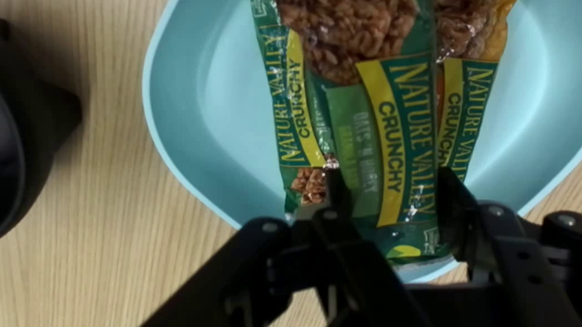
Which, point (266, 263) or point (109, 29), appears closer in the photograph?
point (266, 263)

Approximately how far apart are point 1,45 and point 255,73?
4.25 inches

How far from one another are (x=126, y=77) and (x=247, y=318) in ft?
0.547

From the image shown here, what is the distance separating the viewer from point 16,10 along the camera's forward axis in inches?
8.68

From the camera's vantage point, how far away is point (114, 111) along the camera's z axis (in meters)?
0.234

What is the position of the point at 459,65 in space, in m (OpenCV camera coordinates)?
(0.065, -0.038, 0.154)

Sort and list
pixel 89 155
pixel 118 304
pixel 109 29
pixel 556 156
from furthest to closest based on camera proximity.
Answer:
pixel 118 304, pixel 89 155, pixel 109 29, pixel 556 156

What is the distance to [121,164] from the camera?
24.7 centimetres

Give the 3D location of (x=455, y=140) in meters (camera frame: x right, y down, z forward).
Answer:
(0.069, -0.010, 0.168)

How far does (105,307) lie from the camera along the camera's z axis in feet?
0.969

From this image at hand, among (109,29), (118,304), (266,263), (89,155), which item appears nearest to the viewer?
(266,263)

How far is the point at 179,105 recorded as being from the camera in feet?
0.691

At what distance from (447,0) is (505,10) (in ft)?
0.077

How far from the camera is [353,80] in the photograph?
0.438ft

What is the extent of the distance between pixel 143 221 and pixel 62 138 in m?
0.067

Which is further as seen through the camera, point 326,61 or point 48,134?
point 48,134

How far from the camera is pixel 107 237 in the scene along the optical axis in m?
0.270

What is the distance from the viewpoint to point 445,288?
97 millimetres

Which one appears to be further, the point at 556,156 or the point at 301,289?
the point at 556,156

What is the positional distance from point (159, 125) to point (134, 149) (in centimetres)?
4.9

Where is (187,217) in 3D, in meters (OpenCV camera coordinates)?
(-0.063, 0.033, 0.254)

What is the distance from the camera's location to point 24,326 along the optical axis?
0.315m

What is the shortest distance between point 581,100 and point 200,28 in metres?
0.179
